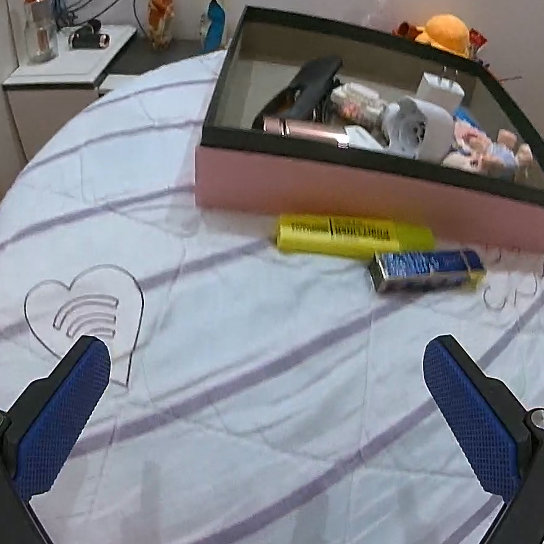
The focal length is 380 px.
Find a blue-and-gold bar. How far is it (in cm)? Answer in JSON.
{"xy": [427, 269], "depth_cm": 21.3}
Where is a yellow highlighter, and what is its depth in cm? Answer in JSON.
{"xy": [353, 235], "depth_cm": 22.2}
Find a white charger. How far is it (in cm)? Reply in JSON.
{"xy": [441, 90], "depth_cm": 30.0}
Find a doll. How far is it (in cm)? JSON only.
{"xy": [489, 150], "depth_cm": 24.8}
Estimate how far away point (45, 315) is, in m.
0.17
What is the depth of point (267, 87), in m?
0.34
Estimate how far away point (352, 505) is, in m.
0.13
